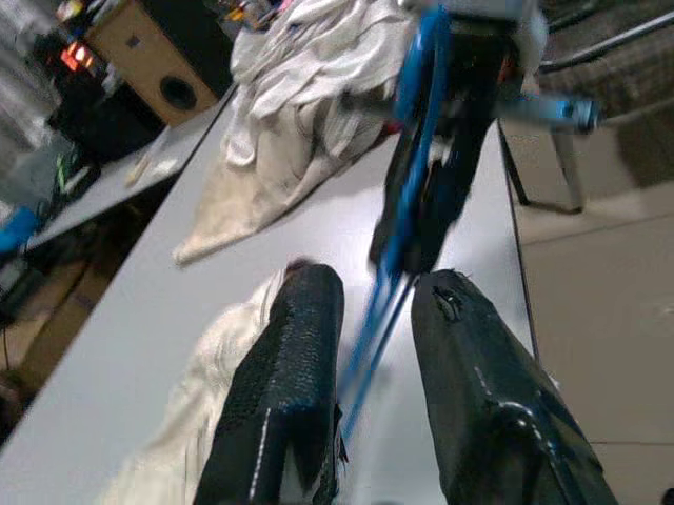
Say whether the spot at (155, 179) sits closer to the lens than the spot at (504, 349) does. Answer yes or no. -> No
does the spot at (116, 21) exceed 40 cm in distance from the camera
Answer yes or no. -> Yes
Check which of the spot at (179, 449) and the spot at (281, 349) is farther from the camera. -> The spot at (179, 449)
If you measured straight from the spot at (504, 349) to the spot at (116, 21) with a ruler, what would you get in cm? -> Roughly 119 cm
